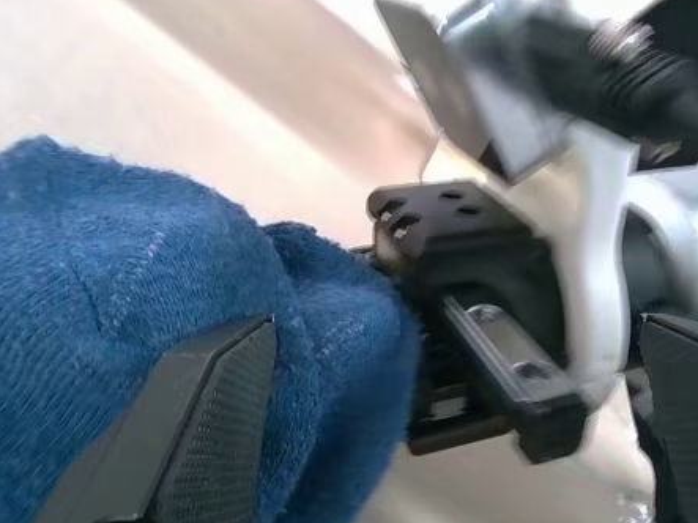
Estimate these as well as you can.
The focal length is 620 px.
How far off is point (476, 419) from whoever took this picture, in millimetres? No need to be exact. Spell it out. one hundred forty-three millimetres
Taking 100 millimetres as the threshold, is point (640, 306) beyond it from the camera? (yes/no) yes
Can you tell if point (527, 112) is closer to the camera than point (445, 440)? (yes/no) yes
So how far away from us is point (662, 238) in this picture, in millimetres? No need to be exact. Spell it out. one hundred fifty-two millimetres
